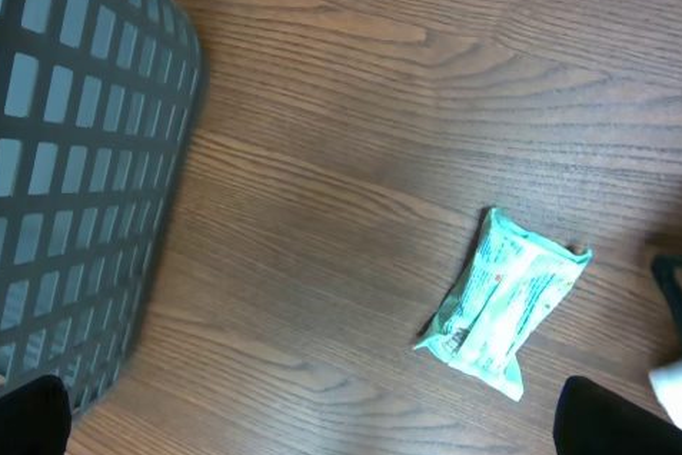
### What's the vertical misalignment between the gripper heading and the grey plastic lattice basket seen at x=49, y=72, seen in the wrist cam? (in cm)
4.9 cm up

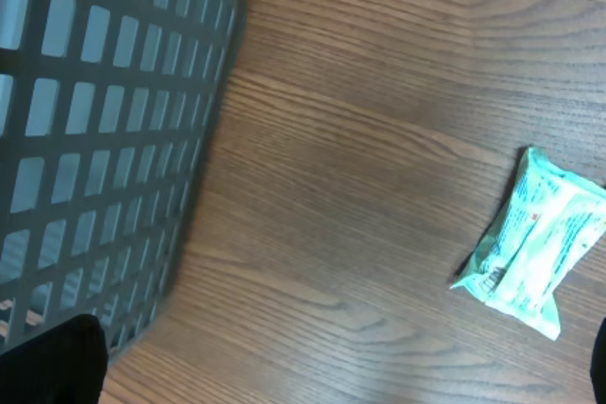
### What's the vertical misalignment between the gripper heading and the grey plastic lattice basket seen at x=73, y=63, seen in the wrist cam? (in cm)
2.7 cm up

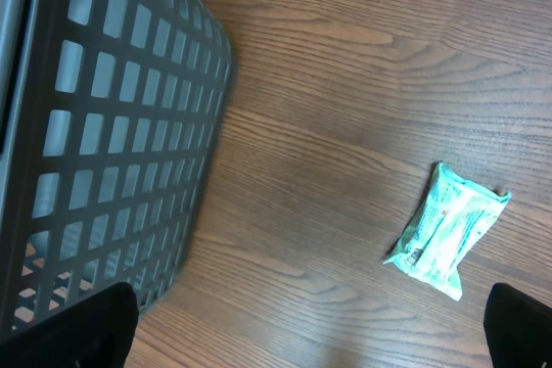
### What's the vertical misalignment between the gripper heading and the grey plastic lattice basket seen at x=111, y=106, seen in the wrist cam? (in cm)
2.5 cm up

